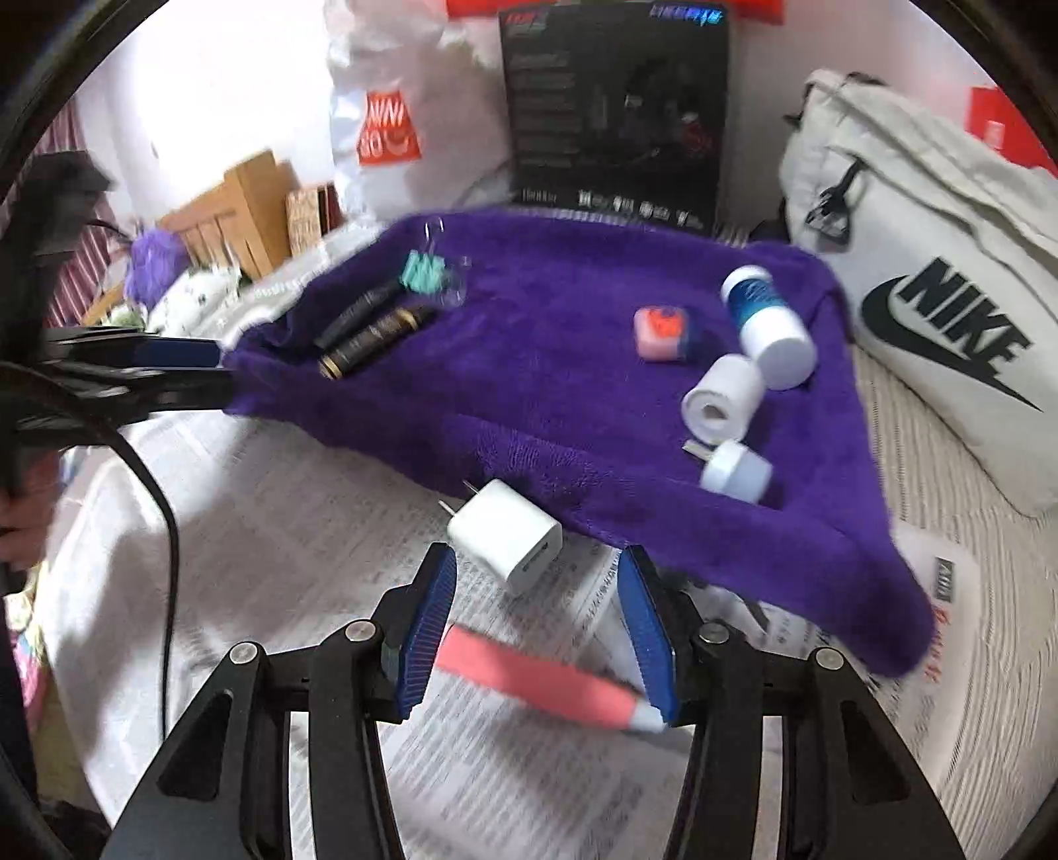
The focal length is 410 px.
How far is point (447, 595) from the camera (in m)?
0.106
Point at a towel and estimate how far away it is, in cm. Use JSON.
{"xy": [527, 386], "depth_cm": 19.8}
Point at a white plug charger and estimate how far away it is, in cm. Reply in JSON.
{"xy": [497, 526], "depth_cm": 13.0}
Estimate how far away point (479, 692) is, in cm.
11.7
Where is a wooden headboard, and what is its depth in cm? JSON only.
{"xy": [237, 222], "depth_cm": 67.2}
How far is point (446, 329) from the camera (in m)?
0.235
